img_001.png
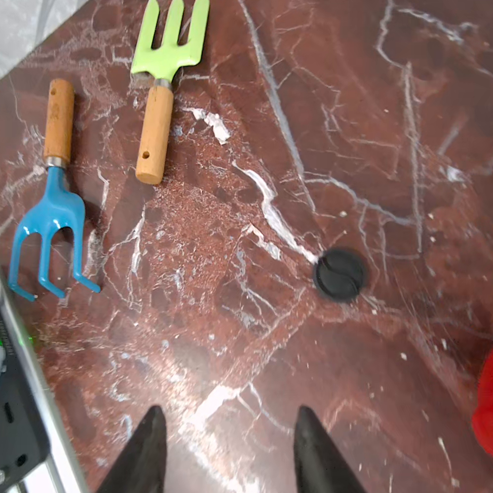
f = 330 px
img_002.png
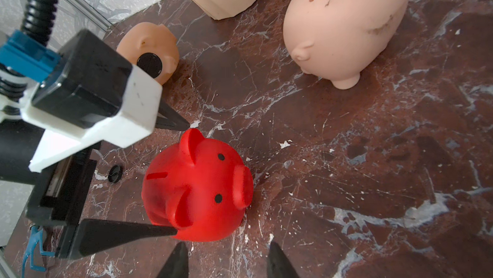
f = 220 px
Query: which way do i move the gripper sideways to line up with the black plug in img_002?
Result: left
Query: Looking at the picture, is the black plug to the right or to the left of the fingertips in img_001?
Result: right
